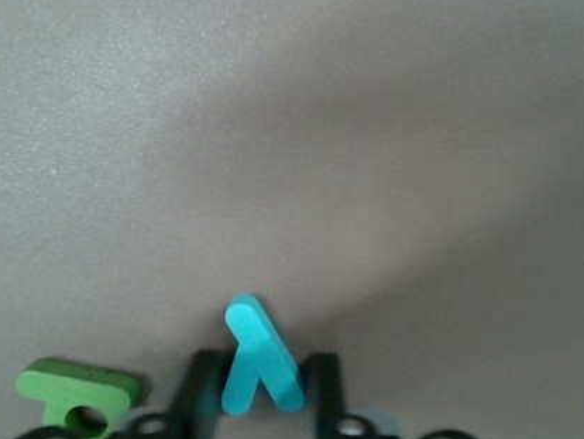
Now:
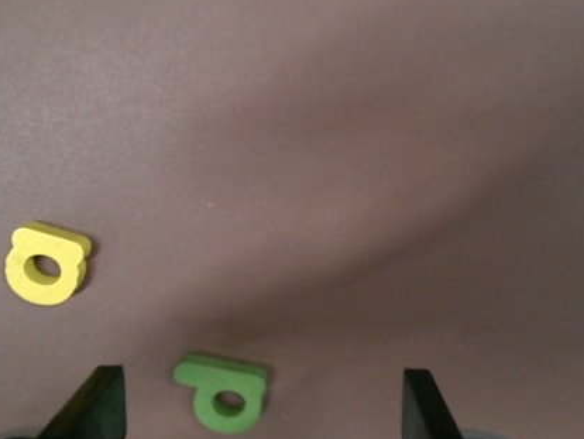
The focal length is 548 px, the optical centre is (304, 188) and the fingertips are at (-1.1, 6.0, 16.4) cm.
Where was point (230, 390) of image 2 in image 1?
[88, 405]
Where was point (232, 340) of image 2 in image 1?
[103, 345]
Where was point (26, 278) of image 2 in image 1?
out of view
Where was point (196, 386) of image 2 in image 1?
[44, 400]
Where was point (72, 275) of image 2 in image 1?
out of view
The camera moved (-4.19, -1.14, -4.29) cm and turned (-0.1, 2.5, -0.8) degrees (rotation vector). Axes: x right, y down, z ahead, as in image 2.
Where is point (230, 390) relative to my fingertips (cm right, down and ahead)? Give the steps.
In image 1: (88, 405)
Lens distortion: small
With the camera's turn undone = (88, 405) rotated by (0.1, -2.5, 0.8) degrees = (57, 405)
Shift in x = 57 - 230 = -173 px
Pixels from centre = 57 - 304 = -247 px
Depth = (focal length * move right - pixels from centre * move ahead) / shift = (548 * (-4.19) - (-247) * (-4.29)) / (-173) = (-2296.12 - 1059.63) / (-173) = -3355.75 / (-173) = 19.4 cm
Right of the camera = (x - centre x) * depth / focal length = (230 - 304) * 19.4 / 548 = -2.6 cm
Down from the camera = (y - centre y) * depth / focal length = (390 - 188) * 19.4 / 548 = 7.2 cm
From the fingertips = (right, down, depth) - fingertips = (-2.6, 7.2, 19.4) - (-1.1, 6.0, 16.4) = (-1.5, 1.2, 3.0) cm
Between the fingers? no
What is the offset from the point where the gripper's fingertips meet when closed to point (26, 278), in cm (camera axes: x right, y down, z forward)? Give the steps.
In image 1: out of view, so can't triangulate
Estimated depth ~ 18.2 cm
Right of the camera = (x - centre x) * depth / focal length = (26 - 304) * 18.2 / 548 = -9.2 cm
Down from the camera = (y - centre y) * depth / focal length = (278 - 188) * 18.2 / 548 = 3.0 cm
From the fingertips = (right, down, depth) - fingertips = (-9.2, 3.0, 18.2) - (-1.1, 6.0, 16.4) = (-8.1, -3.0, 1.8) cm
Between the fingers? no
